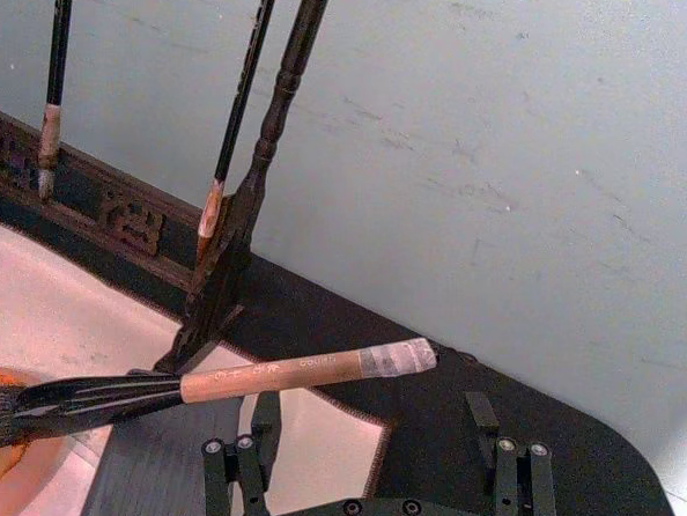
What depth would a depth sensor at the camera report for the point at 400,76? I need it in meters. Roughly is fine.
0.40 metres
Along the viewing direction, how far away is the brush at 272,376? I need it in meters. Roughly is fine. If it isn't there, say N/A.
0.20 metres
